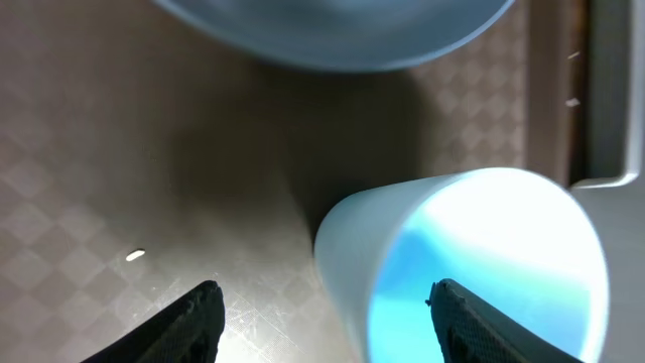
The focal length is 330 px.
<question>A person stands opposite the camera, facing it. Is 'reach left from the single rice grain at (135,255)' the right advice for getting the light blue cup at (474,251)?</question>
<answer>yes</answer>
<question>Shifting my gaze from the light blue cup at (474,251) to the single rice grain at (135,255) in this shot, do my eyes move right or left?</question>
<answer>left</answer>
